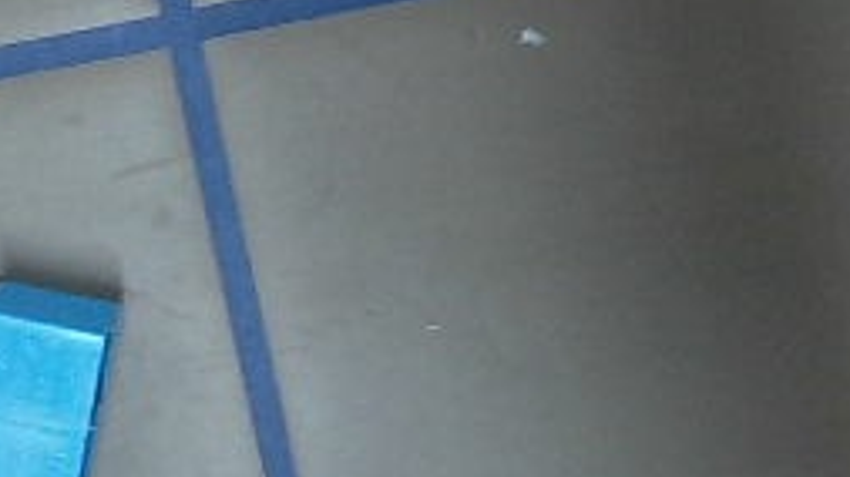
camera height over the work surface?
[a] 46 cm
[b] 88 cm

a

